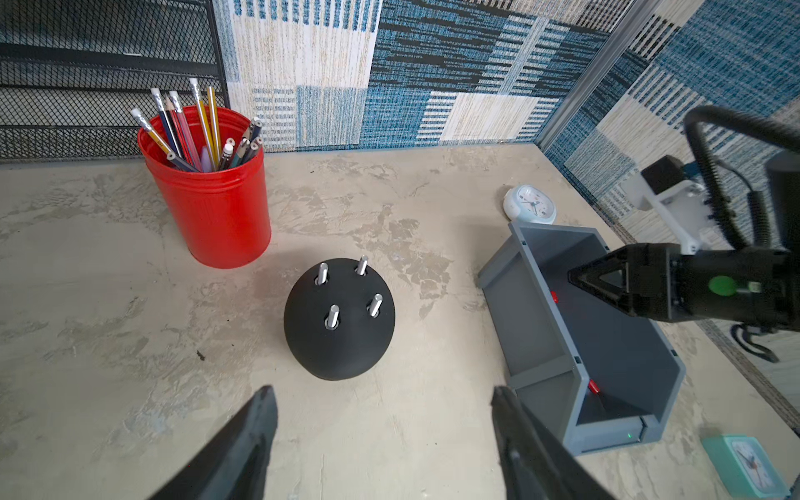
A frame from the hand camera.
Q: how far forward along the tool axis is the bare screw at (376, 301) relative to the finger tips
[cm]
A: Around 13.8 cm forward.
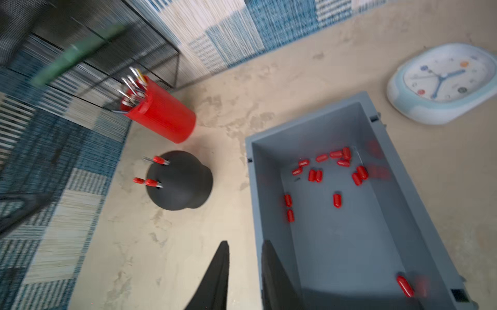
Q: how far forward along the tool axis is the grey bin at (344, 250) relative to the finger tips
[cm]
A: Around 10.2 cm forward.
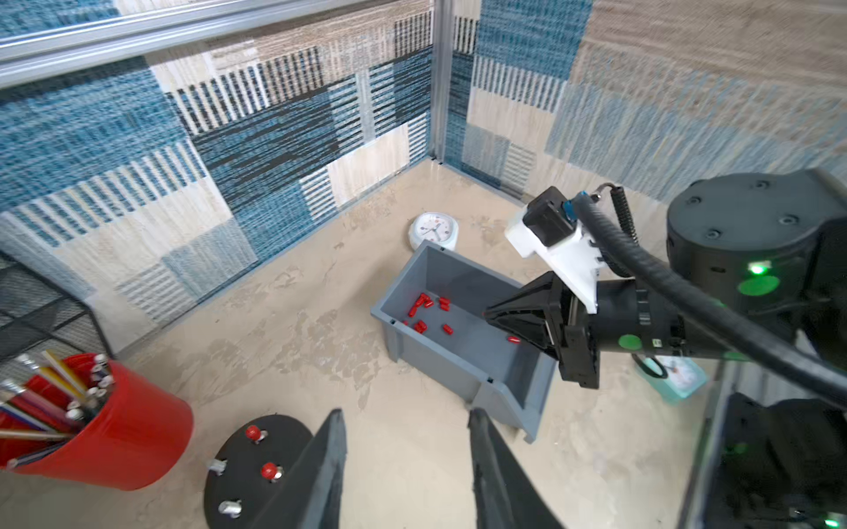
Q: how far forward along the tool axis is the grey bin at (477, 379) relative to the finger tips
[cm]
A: Around 18.7 cm forward.
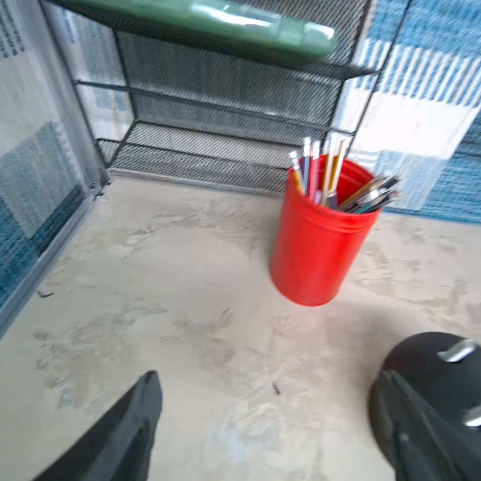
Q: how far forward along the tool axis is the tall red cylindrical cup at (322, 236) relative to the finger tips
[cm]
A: Around 18.3 cm forward.
